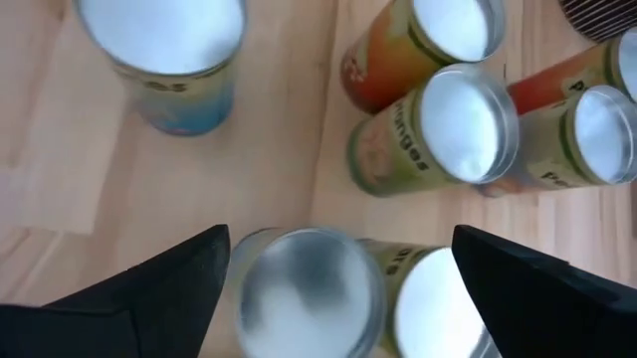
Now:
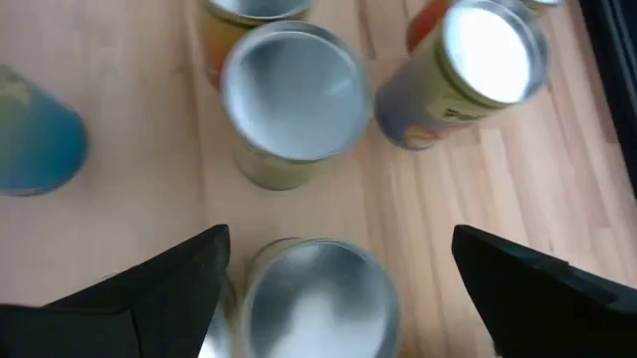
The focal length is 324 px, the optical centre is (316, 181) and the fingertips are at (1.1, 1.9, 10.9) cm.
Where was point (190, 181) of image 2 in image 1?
[305, 170]
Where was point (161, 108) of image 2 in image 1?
[297, 95]
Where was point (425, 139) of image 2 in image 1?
[504, 190]
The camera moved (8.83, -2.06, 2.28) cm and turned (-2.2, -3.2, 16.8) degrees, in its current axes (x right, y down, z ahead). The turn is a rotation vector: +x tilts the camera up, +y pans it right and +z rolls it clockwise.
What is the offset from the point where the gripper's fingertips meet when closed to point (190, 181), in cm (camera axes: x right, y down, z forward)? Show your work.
In image 1: (305, 170)
Lens distortion: small
With the camera's turn undone = (305, 170) rotated by (2.2, 3.2, -16.8) degrees = (318, 159)
Parallax in x = 318 − 190 = 128 px
Pixels from centre = 318 − 316 = 2 px
Depth = (focal length × move right − pixels from centre × move ahead) ÷ parallax = (324 × 8.83 − 2 × 2.28) ÷ 128 = (2860.92 − 4.56) ÷ 128 = 2856.36 ÷ 128 = 22.3 cm
Right of the camera = (x − centre x) × depth ÷ focal length = (190 − 316) × 22.3 ÷ 324 = -8.7 cm
Down from the camera = (y − centre y) × depth ÷ focal length = (181 − 181) × 22.3 ÷ 324 = 0.0 cm
From the fingertips = (right, down, depth) − fingertips = (-8.7, 0.0, 22.3) − (1.1, 1.9, 10.9) = (-9.8, -1.9, 11.4) cm
If I closed now, would that point be between the fingertips? no
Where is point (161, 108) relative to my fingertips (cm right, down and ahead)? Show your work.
In image 1: (297, 95)
Lens distortion: small
With the camera's turn undone = (297, 95) rotated by (2.2, 3.2, -16.8) degrees = (289, 89)
Parallax in x = 289 − 161 = 128 px
Pixels from centre = 289 − 316 = -27 px
Depth = (focal length × move right − pixels from centre × move ahead) ÷ parallax = (324 × 8.83 − (-27) × 2.28) ÷ 128 = (2860.92 − (-61.56)) ÷ 128 = 2922.48 ÷ 128 = 22.8 cm
Right of the camera = (x − centre x) × depth ÷ focal length = (161 − 316) × 22.8 ÷ 324 = -10.9 cm
Down from the camera = (y − centre y) × depth ÷ focal length = (108 − 181) × 22.8 ÷ 324 = -5.1 cm
From the fingertips = (right, down, depth) − fingertips = (-10.9, -5.1, 22.8) − (1.1, 1.9, 10.9) = (-12.0, -7.0, 11.9) cm
If I closed now, would that point be between the fingertips? no
